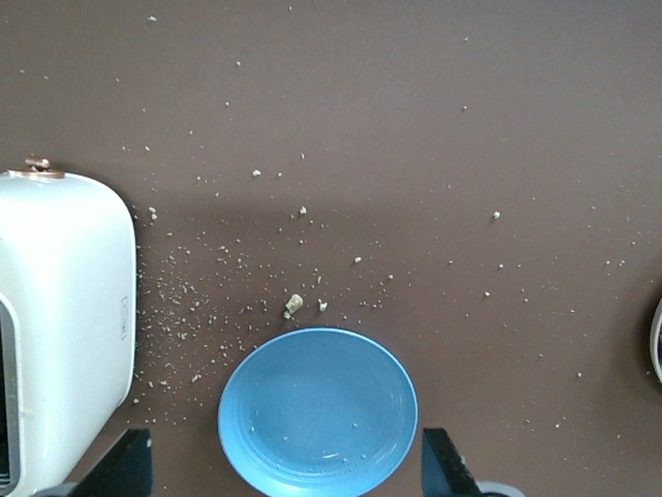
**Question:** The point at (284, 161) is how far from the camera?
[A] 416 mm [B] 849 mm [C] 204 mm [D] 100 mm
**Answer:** [A]

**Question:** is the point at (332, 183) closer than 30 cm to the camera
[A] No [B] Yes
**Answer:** [A]

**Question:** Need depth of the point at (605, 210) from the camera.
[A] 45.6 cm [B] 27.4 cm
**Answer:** [A]

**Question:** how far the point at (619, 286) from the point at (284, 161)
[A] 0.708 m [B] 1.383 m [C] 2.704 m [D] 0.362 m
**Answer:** [D]

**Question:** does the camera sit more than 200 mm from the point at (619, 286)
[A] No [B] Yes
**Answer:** [B]

